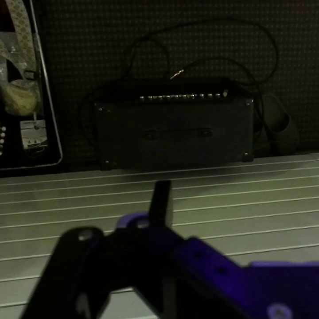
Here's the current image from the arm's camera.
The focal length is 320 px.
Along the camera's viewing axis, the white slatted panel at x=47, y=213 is 100.3 centimetres out.
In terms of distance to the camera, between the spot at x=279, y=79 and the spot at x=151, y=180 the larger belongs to the spot at x=279, y=79.
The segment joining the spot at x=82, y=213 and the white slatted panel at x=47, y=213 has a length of 10.5 centimetres.
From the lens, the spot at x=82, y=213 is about 98.0 centimetres away.
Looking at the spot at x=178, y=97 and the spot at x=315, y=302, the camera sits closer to the spot at x=315, y=302.
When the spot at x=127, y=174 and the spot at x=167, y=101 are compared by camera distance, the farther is the spot at x=127, y=174.
